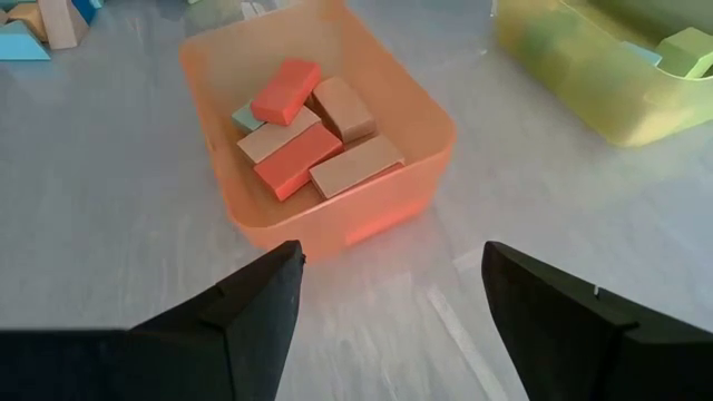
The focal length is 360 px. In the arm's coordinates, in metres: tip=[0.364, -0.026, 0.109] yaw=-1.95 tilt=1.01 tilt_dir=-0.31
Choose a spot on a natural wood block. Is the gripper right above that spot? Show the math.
Natural wood block: pixel (368, 159)
Spot straight below the gripper: (399, 354)
Offset right in the picture ≈ -0.014 m
Offset up in the picture ≈ 0.121 m
Picture right, in the arm's axes = (cos(yaw), sin(yaw)) = (cos(-1.95), sin(-1.95)) = (-0.370, -0.929)
Picture up, in the arm's axes = (-sin(yaw), cos(yaw)) = (0.929, -0.370)
Move = offset right · picture right + offset up · picture up = -0.014 · (-0.370, -0.929) + 0.121 · (0.929, -0.370) = (0.118, -0.032) m
New position = tip + move = (0.364, -0.026) + (0.118, -0.032) = (0.482, -0.058) m
Length of the move = √(0.118² + (-0.032)²) = 0.122 m
Lined up (within 0.02 m)? 0.122 ≥ 0.02, so no
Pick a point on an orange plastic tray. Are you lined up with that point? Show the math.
Orange plastic tray: pixel (234, 56)
Spot straight below the gripper: (399, 354)
Offset right in the picture ≈ -0.112 m
Offset up in the picture ≈ 0.205 m
Picture right, in the arm's axes = (cos(yaw), sin(yaw)) = (cos(-1.95), sin(-1.95)) = (-0.370, -0.929)
Picture up, in the arm's axes = (-sin(yaw), cos(yaw)) = (0.929, -0.370)
Move = offset right · picture right + offset up · picture up = -0.112 · (-0.370, -0.929) + 0.205 · (0.929, -0.370) = (0.232, 0.028) m
New position = tip + move = (0.364, -0.026) + (0.232, 0.028) = (0.596, 0.002) m
Length of the move = √(0.232² + 0.028²) = 0.234 m
Lined up (within 0.02 m)? 0.234 ≥ 0.02, so no
